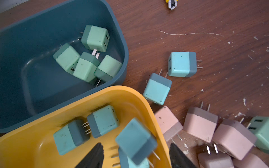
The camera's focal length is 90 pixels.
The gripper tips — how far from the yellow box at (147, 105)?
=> 0.048 m
